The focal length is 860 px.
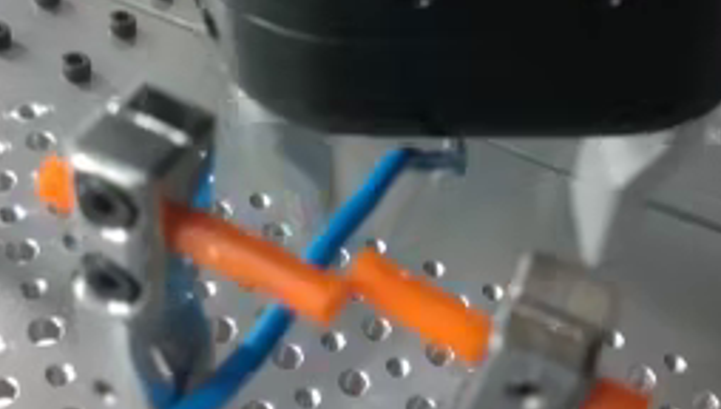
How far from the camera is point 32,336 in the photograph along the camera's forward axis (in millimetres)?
233

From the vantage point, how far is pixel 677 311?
28.1 cm

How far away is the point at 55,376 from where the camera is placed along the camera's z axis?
0.226 m

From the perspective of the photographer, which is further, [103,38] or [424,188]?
[103,38]

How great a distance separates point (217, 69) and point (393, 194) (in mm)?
83

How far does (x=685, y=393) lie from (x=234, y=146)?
164 millimetres

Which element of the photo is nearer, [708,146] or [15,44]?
[15,44]

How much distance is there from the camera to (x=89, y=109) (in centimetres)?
29.1

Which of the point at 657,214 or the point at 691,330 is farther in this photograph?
the point at 657,214

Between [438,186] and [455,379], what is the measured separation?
0.252 ft

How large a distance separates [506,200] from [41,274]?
152 mm

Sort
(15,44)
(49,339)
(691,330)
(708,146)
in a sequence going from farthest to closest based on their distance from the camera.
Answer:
(708,146) → (15,44) → (691,330) → (49,339)

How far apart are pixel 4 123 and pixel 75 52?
3.7cm

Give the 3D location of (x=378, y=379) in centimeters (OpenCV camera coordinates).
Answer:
(0.5, 4.9, 24.1)

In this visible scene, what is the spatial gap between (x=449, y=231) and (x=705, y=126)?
0.454ft

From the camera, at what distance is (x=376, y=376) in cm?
24.2

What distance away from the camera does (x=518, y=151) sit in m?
0.320

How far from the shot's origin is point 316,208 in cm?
27.9

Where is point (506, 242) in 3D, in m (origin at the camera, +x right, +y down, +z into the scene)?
(0.049, 0.013, 0.287)

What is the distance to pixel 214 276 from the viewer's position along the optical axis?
0.834 feet

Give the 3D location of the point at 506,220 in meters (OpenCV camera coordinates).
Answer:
(0.050, 0.005, 0.294)

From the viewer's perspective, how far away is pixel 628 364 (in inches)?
10.29

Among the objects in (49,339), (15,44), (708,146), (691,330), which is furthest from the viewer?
(708,146)
